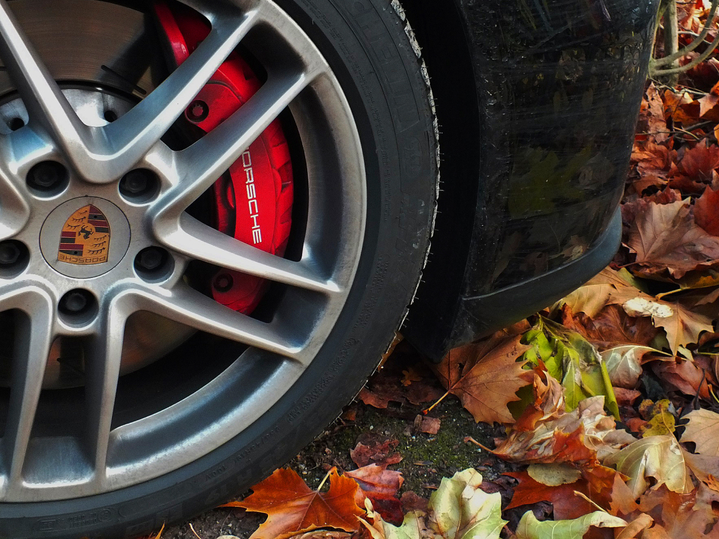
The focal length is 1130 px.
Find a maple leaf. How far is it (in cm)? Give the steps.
Position in the image: (565, 436)
Endpoints: (492, 451), (627, 433)
Size in pixels = √((627 - 492)² + (451 - 433)²) = 136 px
True size ≈ 13.4 cm
Distance from the camera = focal length × true size / size in pixels = 1130 × 13.4 / 136 = 111.3 cm
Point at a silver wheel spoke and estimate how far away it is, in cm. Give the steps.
Position in the image: (104, 379)
Endpoints: (96, 480), (116, 297)
Size in pixels = √((116 - 96)² + (480 - 297)²) = 184 px
True size ≈ 15.4 cm
Distance from the camera = focal length × true size / size in pixels = 1130 × 15.4 / 184 = 94.6 cm
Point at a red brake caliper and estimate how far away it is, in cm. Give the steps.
Position in the image: (252, 173)
Endpoints: (195, 12), (264, 292)
Size in pixels = √((264 - 195)² + (292 - 12)²) = 288 px
True size ≈ 25.5 cm
Distance from the camera = focal length × true size / size in pixels = 1130 × 25.5 / 288 = 100.1 cm
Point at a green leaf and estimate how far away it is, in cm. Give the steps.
Position in the image: (571, 364)
Endpoints: (535, 328), (619, 417)
Size in pixels = √((619 - 535)² + (417 - 328)²) = 122 px
True size ≈ 13.1 cm
Distance from the camera = focal length × true size / size in pixels = 1130 × 13.1 / 122 = 121.3 cm
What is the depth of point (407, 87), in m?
0.969
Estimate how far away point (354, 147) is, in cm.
96.5
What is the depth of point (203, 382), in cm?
102.2
